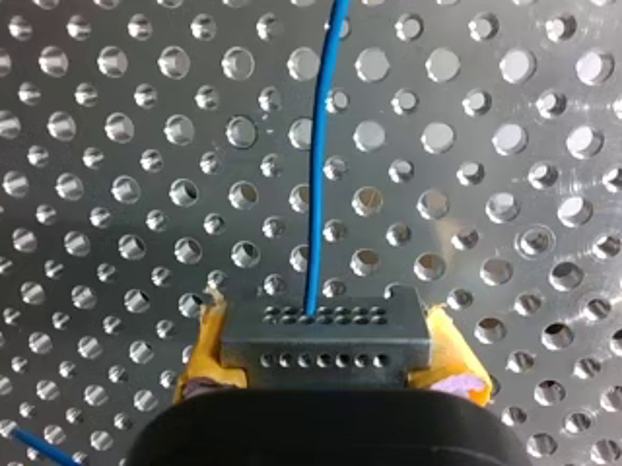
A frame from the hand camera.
Operator: please estimate depth for the surface at (259, 152)
Options: 10.0 cm | 18.4 cm | 5.4 cm
Robot: 18.4 cm
Operator: please estimate depth for the surface at (401, 241)
Options: 2.9 cm | 5.4 cm | 18.4 cm | 10.0 cm
Robot: 18.4 cm
Operator: please estimate depth for the surface at (488, 257)
Options: 8.9 cm | 18.0 cm
Robot: 18.0 cm
Operator: please estimate depth for the surface at (191, 270)
Options: 19.9 cm | 74.6 cm | 38.6 cm
Robot: 19.9 cm
